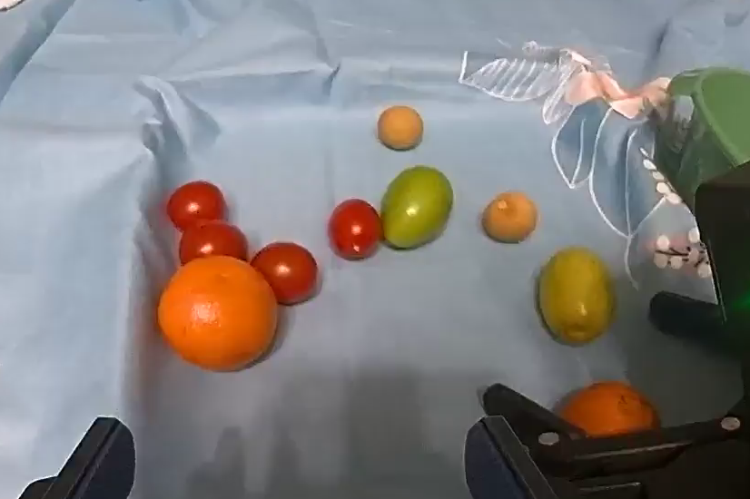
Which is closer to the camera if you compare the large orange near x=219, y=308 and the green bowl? The large orange.
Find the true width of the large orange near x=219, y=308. 45 mm.
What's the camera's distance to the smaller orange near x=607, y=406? 175 mm.
